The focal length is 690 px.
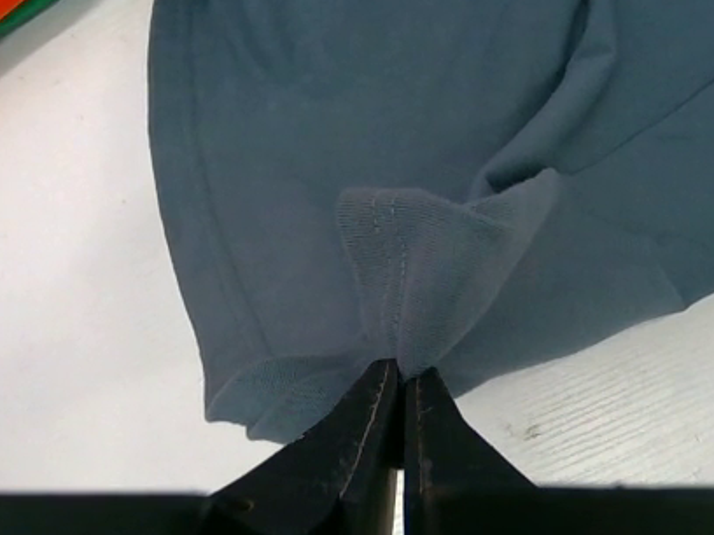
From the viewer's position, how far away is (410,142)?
1.157 feet

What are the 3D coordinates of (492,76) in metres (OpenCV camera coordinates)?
(0.069, -0.097, 0.346)

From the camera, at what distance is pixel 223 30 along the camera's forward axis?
372mm

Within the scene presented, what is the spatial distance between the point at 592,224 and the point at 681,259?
0.158 ft

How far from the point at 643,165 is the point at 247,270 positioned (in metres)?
0.209

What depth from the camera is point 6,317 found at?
1.290ft

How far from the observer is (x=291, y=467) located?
0.089 metres

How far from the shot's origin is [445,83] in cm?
35.0

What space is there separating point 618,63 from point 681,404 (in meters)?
0.174

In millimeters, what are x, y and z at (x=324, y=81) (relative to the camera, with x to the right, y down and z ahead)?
(-16, -96, 361)

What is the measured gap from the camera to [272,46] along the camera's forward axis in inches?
14.43

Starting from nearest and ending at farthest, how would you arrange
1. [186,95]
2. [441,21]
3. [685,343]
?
[685,343], [441,21], [186,95]

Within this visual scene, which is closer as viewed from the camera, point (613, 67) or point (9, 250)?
point (613, 67)

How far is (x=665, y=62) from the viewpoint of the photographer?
12.99 inches

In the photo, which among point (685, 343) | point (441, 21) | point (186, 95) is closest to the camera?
point (685, 343)

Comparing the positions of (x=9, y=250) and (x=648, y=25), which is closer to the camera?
(x=648, y=25)

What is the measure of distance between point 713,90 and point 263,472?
324 mm

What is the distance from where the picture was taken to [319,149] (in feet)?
1.186

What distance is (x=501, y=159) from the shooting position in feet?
1.114

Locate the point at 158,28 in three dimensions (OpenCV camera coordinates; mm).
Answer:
(-103, -125, 377)

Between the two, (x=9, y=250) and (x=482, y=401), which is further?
(x=9, y=250)

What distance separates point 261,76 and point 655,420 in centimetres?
26.9

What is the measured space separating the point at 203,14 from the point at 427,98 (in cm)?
12.7
